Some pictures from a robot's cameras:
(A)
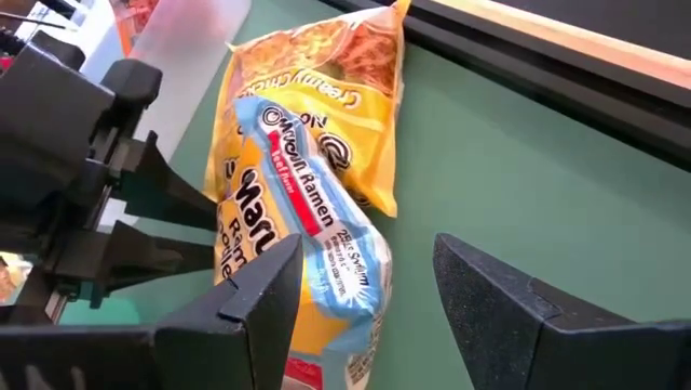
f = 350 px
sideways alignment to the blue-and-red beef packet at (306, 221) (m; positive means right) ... -0.026
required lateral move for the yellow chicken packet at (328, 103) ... left
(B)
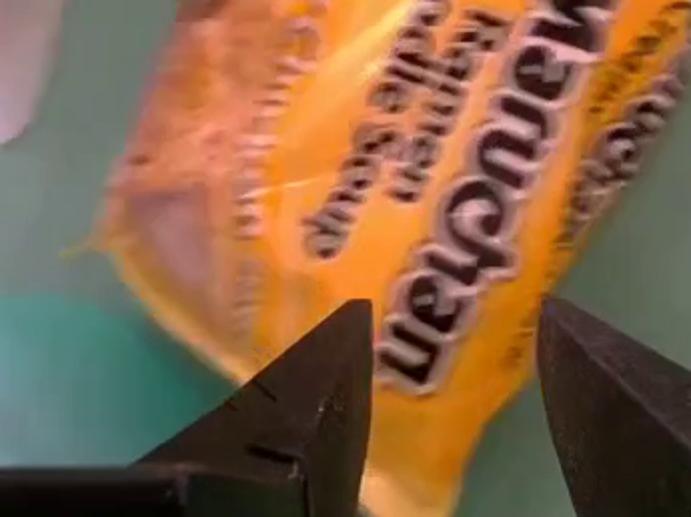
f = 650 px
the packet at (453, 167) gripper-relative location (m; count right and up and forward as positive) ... (-0.002, 0.024, 0.020)
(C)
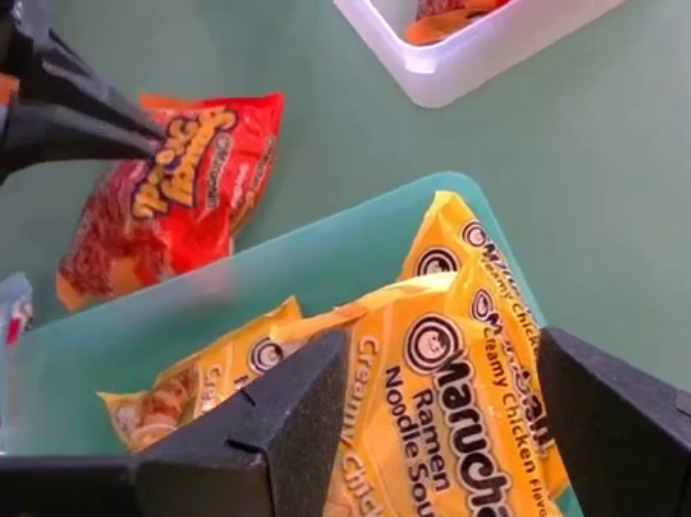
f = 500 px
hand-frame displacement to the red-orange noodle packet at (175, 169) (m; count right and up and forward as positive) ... (-0.154, 0.009, 0.212)
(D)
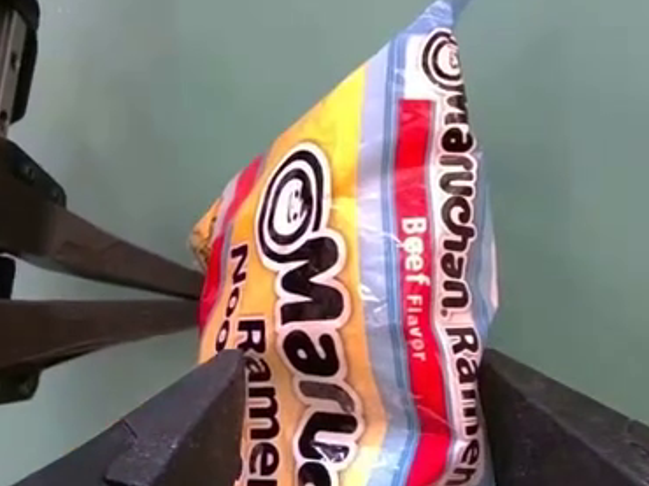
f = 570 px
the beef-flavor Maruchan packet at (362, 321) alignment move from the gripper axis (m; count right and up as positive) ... (-0.003, 0.015)
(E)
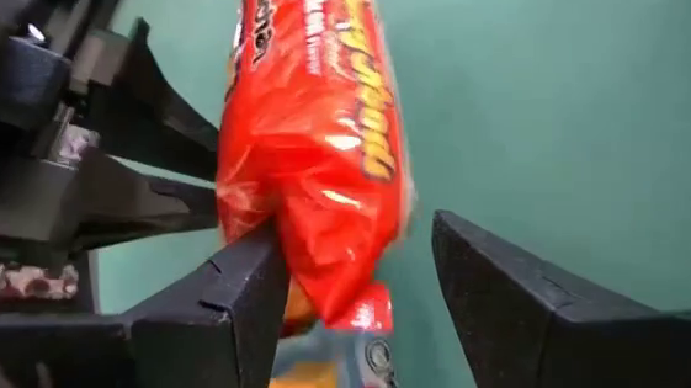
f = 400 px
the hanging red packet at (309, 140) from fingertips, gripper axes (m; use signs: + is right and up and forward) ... (-0.016, 0.032, -0.017)
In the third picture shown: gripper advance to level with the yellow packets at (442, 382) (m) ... 0.073
